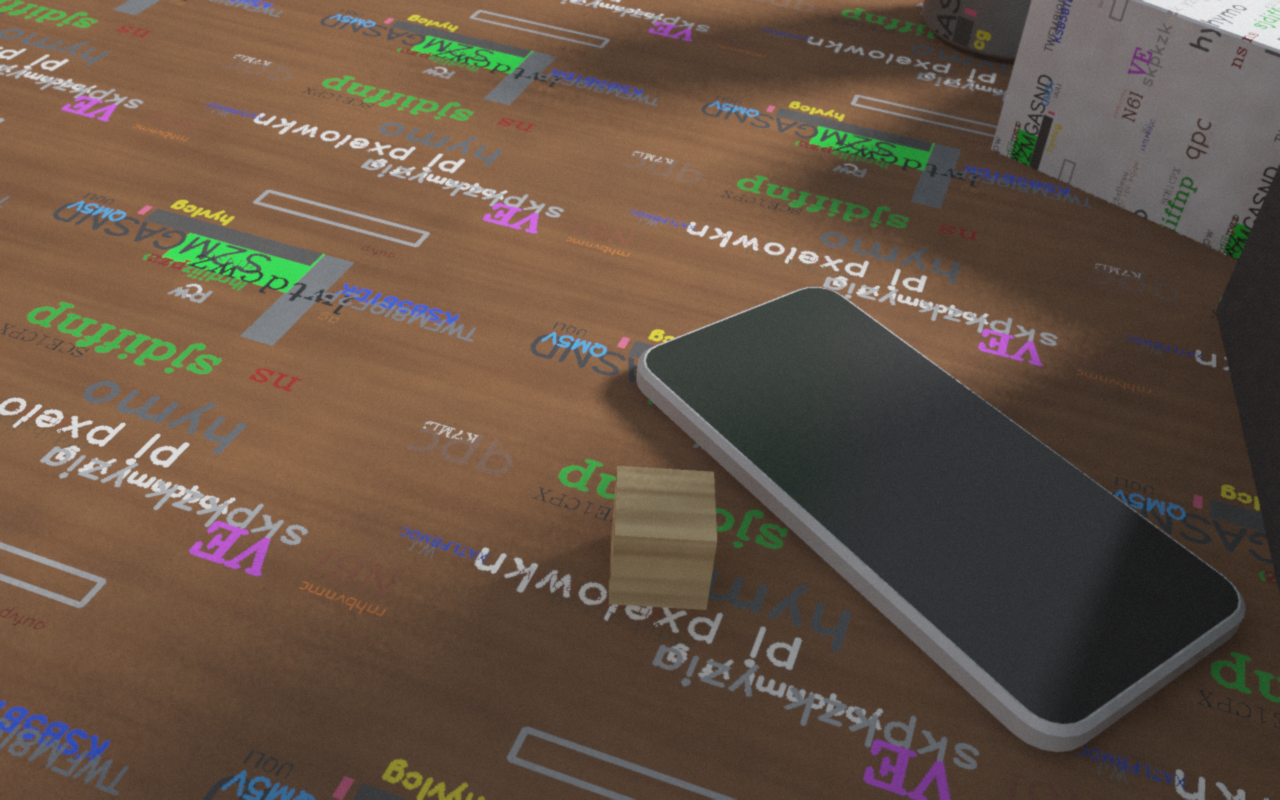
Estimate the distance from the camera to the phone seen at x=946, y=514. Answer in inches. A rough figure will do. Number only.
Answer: 12
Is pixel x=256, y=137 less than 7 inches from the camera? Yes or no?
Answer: No.
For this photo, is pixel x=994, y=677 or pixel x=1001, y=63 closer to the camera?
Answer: pixel x=994, y=677
